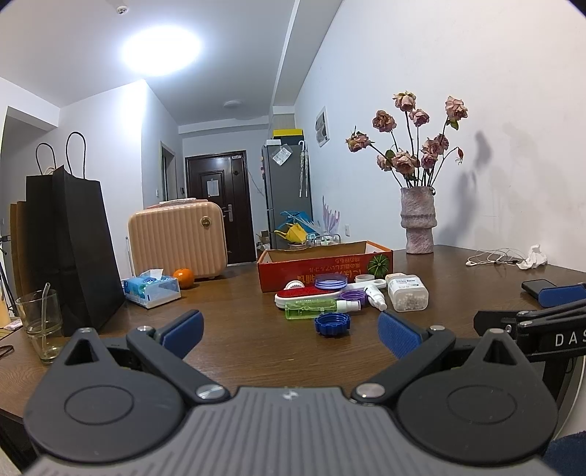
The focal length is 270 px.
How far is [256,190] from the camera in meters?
5.09

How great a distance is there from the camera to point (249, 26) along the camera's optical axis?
2.00 meters

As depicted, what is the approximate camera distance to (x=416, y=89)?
104.8 cm

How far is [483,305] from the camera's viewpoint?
1.298 feet

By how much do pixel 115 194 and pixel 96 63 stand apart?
1547 mm

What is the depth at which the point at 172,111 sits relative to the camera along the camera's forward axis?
3718mm

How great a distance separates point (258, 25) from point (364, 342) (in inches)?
110.28

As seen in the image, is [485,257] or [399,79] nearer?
[485,257]

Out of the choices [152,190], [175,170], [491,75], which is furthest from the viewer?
[175,170]

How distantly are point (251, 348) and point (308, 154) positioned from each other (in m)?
3.23

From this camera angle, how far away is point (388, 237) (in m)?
1.60

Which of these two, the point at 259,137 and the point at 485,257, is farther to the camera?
the point at 259,137

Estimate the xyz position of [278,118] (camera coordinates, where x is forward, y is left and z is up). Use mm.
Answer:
(3902, 196, 1928)

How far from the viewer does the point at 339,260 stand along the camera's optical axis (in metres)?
0.63

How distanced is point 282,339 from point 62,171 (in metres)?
0.50

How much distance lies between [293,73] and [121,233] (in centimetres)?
275.4

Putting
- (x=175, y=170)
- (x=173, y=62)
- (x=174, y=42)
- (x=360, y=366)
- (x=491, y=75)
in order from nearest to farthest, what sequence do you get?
(x=360, y=366) → (x=491, y=75) → (x=174, y=42) → (x=173, y=62) → (x=175, y=170)

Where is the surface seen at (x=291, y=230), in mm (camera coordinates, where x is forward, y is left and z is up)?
(3105, -5, 152)

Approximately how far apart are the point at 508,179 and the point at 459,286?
46.6 centimetres

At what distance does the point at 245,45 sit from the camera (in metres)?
2.33

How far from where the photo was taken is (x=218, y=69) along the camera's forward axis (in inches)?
108.42

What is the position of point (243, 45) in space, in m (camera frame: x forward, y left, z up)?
(2.341, 0.513, 2.119)

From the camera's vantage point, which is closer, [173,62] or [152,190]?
[173,62]
